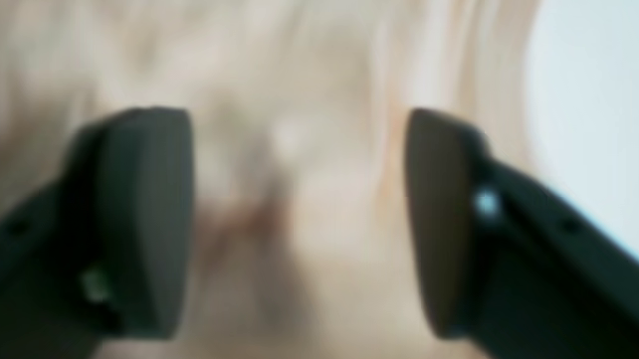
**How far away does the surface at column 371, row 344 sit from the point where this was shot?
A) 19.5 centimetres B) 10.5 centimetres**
A)

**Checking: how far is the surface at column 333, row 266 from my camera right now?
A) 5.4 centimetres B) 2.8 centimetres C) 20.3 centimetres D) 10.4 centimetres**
C)

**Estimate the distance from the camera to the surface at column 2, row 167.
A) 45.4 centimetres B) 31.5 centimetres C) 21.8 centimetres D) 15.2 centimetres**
C)

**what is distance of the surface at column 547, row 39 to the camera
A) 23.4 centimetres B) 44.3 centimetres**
A)

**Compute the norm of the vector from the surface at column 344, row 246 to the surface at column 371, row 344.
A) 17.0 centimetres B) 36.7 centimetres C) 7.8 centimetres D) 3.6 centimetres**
D)

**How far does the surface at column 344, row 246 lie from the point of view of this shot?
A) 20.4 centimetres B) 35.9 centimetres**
A)

